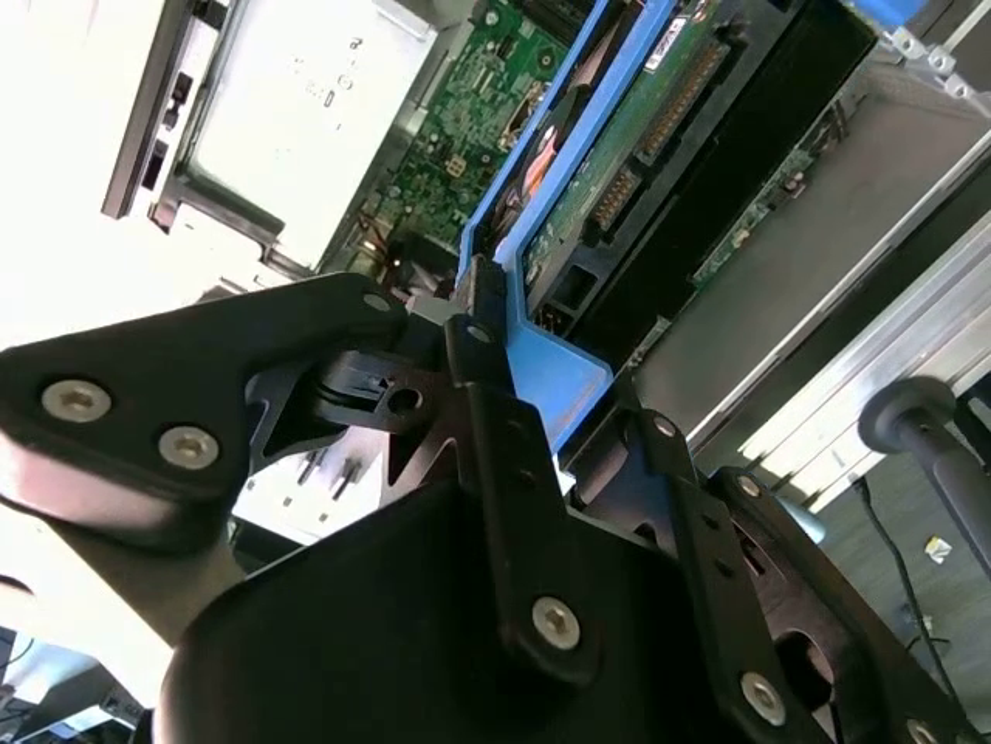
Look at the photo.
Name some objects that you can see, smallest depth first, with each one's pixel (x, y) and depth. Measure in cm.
- green circuit board: [688, 55]; 11.7 cm
- green circuit board: [507, 65]; 39.9 cm

